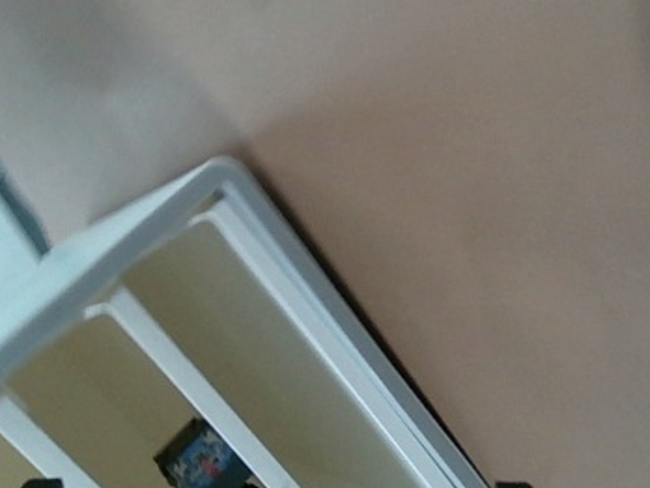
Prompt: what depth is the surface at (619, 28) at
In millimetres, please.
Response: I'd estimate 184 mm.

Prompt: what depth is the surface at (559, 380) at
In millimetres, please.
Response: I'd estimate 302 mm.

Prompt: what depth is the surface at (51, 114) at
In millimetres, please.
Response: I'd estimate 516 mm.

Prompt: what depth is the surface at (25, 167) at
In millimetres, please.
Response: I'd estimate 655 mm.

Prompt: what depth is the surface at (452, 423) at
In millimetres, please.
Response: I'd estimate 403 mm.

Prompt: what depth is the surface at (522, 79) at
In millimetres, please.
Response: I'd estimate 216 mm.

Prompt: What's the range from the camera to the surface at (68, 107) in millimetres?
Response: 485 mm or so.

